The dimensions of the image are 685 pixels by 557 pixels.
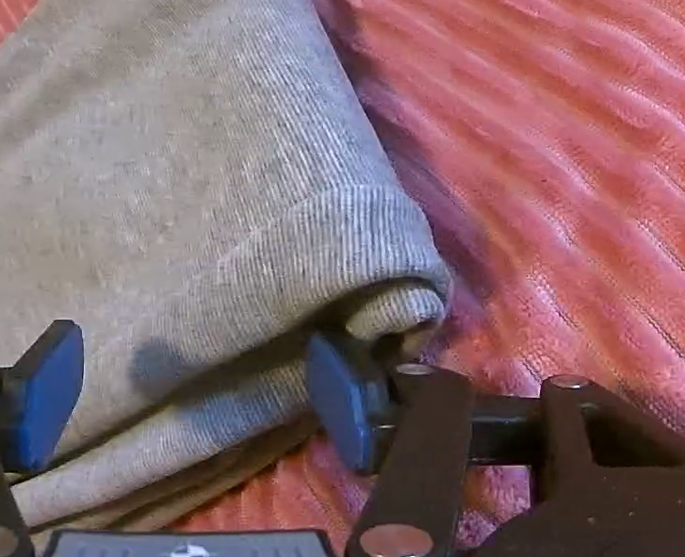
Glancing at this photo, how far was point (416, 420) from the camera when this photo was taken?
0.09 meters

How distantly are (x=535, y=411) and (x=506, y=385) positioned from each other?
73 millimetres

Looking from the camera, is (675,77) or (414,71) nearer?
(675,77)

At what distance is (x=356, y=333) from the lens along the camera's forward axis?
138 millimetres

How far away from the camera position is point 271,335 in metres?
0.14

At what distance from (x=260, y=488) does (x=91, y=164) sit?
0.488 ft

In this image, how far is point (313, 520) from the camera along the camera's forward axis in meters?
0.18

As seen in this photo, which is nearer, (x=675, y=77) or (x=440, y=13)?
(x=675, y=77)

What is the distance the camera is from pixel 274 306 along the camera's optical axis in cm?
14.0

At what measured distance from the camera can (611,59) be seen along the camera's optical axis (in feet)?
0.59

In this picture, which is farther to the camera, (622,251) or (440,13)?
(440,13)

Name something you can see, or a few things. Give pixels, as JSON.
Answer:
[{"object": "pants", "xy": [141, 136]}]

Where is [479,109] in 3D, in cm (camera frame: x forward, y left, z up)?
(20.2, -4.1, 4.8)

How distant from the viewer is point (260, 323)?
5.54 inches

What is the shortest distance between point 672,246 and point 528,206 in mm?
42

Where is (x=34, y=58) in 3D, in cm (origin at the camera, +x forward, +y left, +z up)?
(31.3, 15.1, 10.8)

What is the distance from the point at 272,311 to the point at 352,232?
22mm

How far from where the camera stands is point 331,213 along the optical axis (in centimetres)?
14.6
